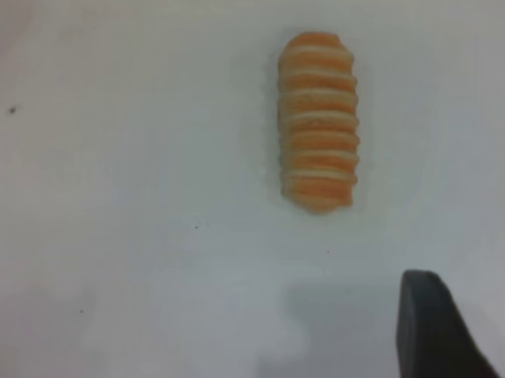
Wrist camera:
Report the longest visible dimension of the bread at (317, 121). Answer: approximately 15 cm
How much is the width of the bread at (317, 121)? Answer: approximately 6 cm
